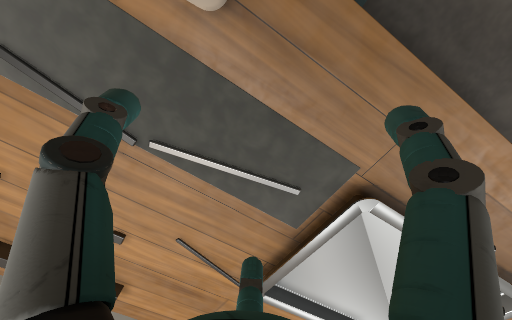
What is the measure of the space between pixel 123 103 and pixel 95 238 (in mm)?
88

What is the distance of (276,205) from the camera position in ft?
1.637

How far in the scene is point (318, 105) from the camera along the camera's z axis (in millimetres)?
385

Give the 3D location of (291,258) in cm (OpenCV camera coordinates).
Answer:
(8.8, 24.4, 51.7)

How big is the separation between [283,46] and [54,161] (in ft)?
1.140

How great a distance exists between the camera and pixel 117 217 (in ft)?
1.783

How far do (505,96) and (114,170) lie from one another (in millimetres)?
1890

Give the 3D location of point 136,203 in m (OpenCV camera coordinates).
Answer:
(-0.296, 0.108, 0.518)

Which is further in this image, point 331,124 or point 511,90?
point 511,90

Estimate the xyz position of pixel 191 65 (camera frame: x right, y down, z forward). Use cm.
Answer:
(-11.1, -16.2, 35.9)

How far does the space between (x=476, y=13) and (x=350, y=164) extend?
124.2 cm

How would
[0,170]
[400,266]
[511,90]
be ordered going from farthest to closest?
[511,90]
[0,170]
[400,266]

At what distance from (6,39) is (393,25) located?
137.3 centimetres

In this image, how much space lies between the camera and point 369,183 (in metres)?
0.462

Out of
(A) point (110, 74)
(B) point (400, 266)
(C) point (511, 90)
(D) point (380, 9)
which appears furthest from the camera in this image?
(C) point (511, 90)

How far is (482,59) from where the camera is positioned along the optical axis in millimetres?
1087

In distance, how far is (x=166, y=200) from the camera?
1.671 ft

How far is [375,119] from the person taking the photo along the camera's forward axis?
0.393 meters

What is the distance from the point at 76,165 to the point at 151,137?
0.384 m

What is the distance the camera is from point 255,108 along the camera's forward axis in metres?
0.390

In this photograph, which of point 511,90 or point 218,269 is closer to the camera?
point 218,269

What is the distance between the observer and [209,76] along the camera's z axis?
366mm

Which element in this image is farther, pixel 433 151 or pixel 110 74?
pixel 110 74
